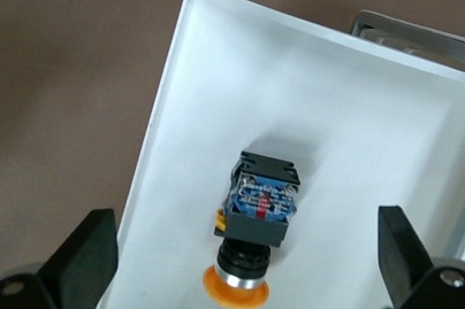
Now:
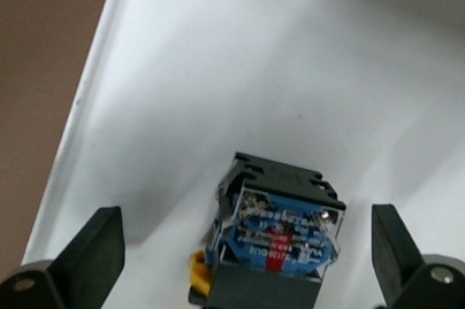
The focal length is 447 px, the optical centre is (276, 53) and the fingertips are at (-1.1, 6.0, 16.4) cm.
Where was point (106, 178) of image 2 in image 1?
[168, 166]
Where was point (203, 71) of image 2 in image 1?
[222, 104]
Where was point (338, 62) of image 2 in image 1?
[303, 97]
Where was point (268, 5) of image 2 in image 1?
[259, 64]
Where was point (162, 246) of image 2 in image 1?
[202, 203]
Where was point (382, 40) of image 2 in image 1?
[330, 83]
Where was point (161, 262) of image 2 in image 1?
[201, 213]
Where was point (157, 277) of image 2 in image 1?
[198, 222]
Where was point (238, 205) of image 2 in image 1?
[239, 182]
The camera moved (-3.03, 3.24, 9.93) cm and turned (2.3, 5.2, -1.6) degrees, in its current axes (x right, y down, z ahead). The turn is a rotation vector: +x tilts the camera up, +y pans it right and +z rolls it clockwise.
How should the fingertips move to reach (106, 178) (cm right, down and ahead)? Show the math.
In image 1: (168, 166)
Lens distortion: small, but the shift is too small to rely on once the turn is undone
Depth by eye: about 14.5 cm
Right of the camera = (x - centre x) * depth / focal length = (106 - 276) * 14.5 / 447 = -5.5 cm
Down from the camera = (y - centre y) * depth / focal length = (178 - 53) * 14.5 / 447 = 4.1 cm
From the fingertips = (right, down, depth) - fingertips = (-5.5, 4.1, 14.5) - (-1.1, 6.0, 16.4) = (-4.4, -1.9, -1.9) cm
Between the fingers? no
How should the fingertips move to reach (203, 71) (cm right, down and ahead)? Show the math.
In image 1: (222, 104)
Lens distortion: small
Without the rotation = (222, 104) rotated by (-2.3, -5.2, 1.6) degrees = (178, 121)
Shift in y = 121 - 71 = 50 px
Pixels from centre = 121 - 53 = 68 px
Depth = (focal length * move down - pixels from centre * move ahead) / shift = (447 * 3.24 - 68 * 9.93) / 50 = (1448.28 - 675.24) / 50 = 773.04 / 50 = 15.5 cm
Right of the camera = (x - centre x) * depth / focal length = (203 - 276) * 15.5 / 447 = -2.5 cm
Down from the camera = (y - centre y) * depth / focal length = (71 - 53) * 15.5 / 447 = 0.6 cm
From the fingertips = (right, down, depth) - fingertips = (-2.5, 0.6, 15.5) - (-1.1, 6.0, 16.4) = (-1.4, -5.4, -0.9) cm
Between the fingers? no
